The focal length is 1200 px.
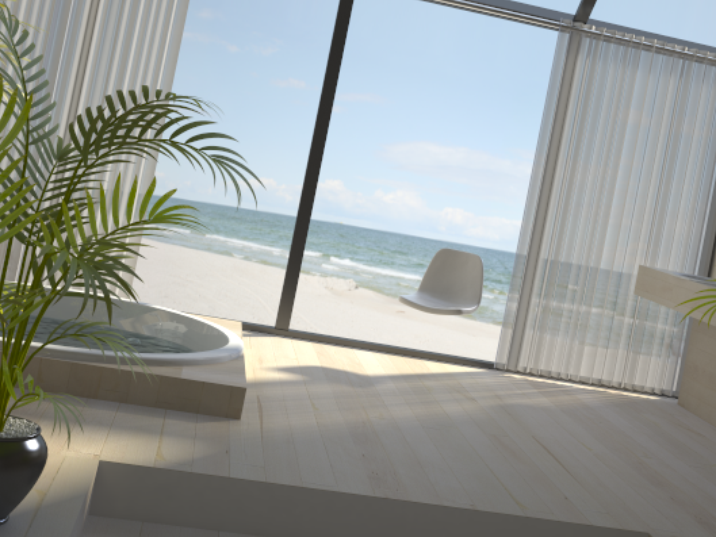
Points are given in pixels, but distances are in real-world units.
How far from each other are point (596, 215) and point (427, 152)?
10295 mm

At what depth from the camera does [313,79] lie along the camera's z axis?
55.7 feet

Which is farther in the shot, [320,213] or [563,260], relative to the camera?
[320,213]

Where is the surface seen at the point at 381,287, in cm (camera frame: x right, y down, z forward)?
(34, 26, 1732)

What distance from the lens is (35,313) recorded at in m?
6.11

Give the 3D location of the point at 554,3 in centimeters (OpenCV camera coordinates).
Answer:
(281, -381, 1685)

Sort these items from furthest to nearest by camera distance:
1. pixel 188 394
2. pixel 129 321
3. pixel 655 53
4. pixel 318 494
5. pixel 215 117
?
pixel 215 117 → pixel 655 53 → pixel 129 321 → pixel 188 394 → pixel 318 494

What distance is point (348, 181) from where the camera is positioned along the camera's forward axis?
1717 centimetres

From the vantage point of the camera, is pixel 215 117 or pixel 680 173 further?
pixel 215 117

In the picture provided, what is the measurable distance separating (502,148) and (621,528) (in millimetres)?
13249

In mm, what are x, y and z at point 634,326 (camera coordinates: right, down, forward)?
(1644, 351, 7080)

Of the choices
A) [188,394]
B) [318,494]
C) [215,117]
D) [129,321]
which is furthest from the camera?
[215,117]

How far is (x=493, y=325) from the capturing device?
17277 millimetres

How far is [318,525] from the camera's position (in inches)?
157

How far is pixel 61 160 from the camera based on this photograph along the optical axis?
134 inches

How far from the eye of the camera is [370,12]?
16939 millimetres

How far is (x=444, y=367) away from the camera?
689 centimetres

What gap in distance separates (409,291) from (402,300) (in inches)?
430

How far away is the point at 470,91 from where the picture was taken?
17048 millimetres

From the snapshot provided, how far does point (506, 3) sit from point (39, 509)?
14.7 ft

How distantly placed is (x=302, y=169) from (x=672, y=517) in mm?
13071

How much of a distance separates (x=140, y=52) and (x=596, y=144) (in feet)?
8.66

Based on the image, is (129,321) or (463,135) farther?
(463,135)
